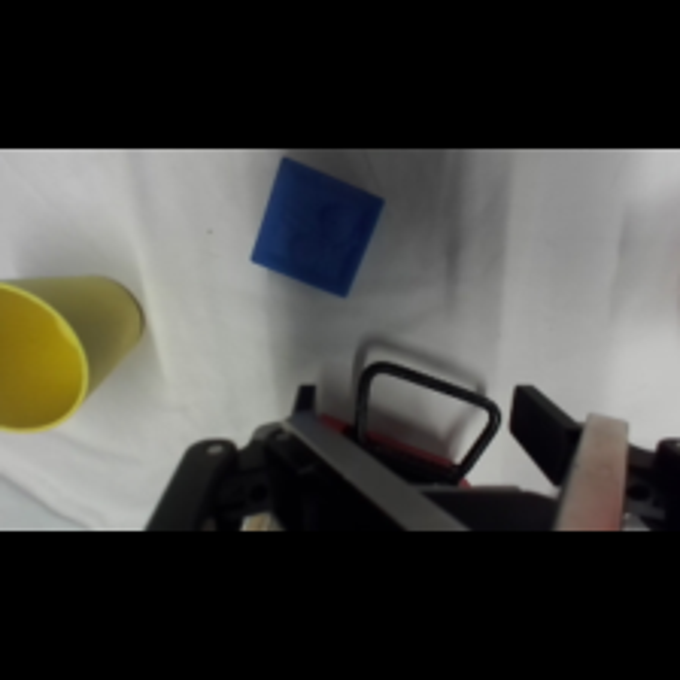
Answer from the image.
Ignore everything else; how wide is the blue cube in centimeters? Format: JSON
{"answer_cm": 5.6}
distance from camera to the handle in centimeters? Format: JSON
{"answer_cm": 28.6}
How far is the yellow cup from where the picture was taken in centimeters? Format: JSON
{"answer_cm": 25.2}
